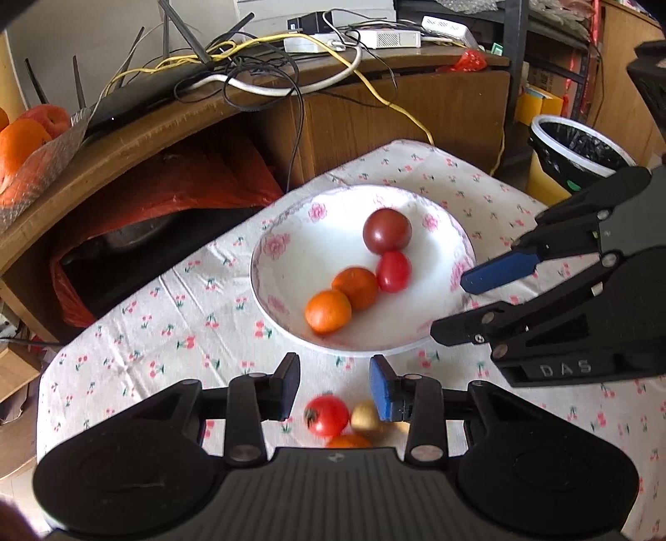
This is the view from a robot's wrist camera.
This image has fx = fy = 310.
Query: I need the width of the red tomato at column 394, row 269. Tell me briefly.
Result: Maybe 2.7 cm.
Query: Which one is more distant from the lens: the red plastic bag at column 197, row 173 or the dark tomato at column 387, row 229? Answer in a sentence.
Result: I'd go with the red plastic bag.
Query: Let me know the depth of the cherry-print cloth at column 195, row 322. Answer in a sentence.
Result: Its depth is about 24.2 cm.
